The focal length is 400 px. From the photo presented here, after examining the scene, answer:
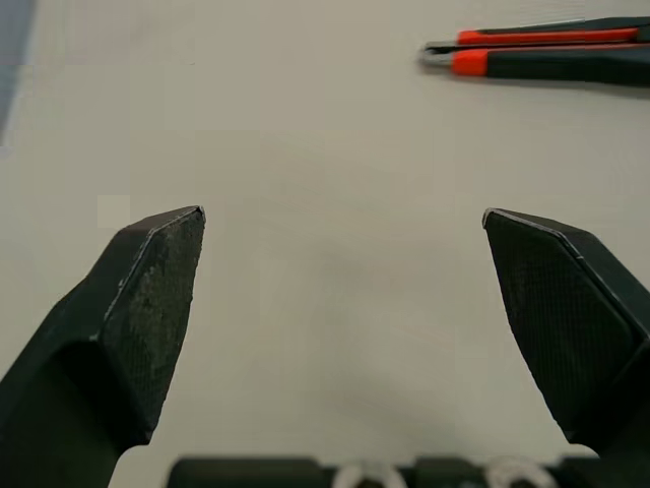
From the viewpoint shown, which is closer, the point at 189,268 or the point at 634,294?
the point at 634,294

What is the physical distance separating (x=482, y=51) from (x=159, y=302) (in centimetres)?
22.1

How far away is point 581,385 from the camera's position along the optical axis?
64 mm

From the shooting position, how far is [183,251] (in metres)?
0.083

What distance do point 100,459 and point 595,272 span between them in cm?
8.3

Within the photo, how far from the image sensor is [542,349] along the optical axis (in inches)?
2.92

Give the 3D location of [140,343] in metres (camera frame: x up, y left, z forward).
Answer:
(-0.016, 0.029, 0.063)

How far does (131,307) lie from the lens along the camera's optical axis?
0.199ft

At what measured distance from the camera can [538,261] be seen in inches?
2.98

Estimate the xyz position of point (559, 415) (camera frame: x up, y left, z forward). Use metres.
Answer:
(-0.030, -0.041, 0.069)

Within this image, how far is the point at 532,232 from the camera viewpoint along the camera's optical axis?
0.078 meters

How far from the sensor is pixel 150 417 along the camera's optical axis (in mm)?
66

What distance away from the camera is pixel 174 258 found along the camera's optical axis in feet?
0.253

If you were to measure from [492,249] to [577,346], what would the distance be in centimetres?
3.6

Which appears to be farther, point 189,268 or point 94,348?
point 189,268

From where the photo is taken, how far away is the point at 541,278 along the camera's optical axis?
75 mm

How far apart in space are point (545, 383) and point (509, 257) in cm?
2.7

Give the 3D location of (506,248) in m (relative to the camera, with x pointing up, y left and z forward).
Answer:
(-0.001, -0.041, 0.090)

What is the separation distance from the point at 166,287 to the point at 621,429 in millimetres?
77

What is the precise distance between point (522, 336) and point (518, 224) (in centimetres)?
2.3
